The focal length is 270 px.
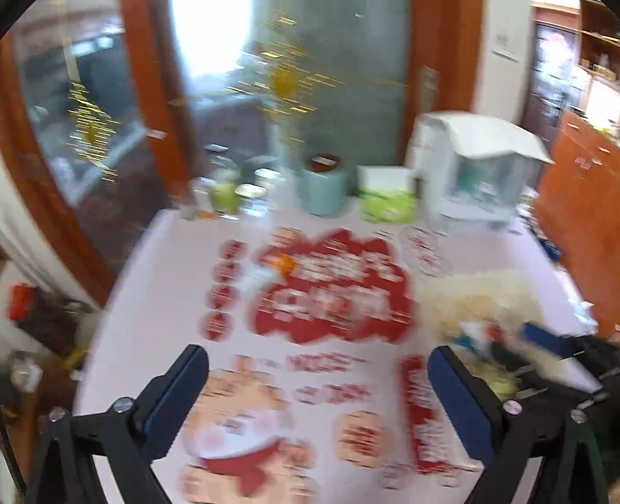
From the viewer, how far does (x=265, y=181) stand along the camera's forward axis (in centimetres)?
67.2

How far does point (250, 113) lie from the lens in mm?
617

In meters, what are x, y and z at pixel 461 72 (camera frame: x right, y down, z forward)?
(0.367, -0.453, 0.490)

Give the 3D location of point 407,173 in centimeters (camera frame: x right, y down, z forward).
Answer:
(24.7, -20.3, 64.5)

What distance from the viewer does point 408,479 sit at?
0.901 ft

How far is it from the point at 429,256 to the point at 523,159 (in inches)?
13.46

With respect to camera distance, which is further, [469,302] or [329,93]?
[329,93]

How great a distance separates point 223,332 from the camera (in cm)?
47.3

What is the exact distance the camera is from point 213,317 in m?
0.496

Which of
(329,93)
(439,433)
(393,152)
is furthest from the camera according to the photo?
(393,152)

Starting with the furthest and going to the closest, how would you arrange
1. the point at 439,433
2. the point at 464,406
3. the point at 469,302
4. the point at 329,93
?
1. the point at 329,93
2. the point at 469,302
3. the point at 439,433
4. the point at 464,406

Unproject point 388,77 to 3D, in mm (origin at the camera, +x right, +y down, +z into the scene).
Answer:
(189, -432, 551)

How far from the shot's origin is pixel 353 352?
0.437 metres

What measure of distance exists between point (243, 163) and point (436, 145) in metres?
0.499

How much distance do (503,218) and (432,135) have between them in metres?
0.270

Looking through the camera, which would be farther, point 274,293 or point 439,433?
point 274,293

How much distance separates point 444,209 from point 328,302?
34.0 centimetres

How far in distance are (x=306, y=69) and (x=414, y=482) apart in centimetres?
83.2

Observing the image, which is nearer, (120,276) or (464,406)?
(464,406)

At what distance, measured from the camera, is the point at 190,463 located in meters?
0.297

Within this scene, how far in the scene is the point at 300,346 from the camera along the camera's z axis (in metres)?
0.450

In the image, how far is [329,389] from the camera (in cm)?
39.2

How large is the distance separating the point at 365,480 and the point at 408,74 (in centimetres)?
81.9
